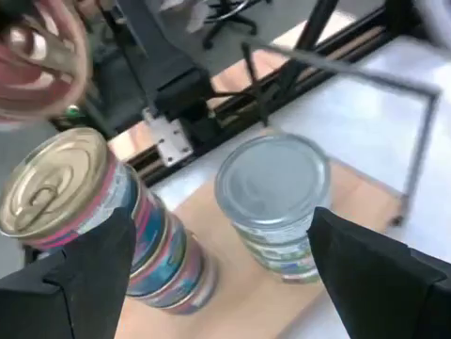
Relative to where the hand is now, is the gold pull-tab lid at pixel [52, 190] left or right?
Left
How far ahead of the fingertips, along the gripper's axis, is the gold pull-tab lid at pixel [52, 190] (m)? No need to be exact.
0.06 m
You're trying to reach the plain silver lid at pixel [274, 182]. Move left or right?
Right
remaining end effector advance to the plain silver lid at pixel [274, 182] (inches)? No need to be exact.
4 in
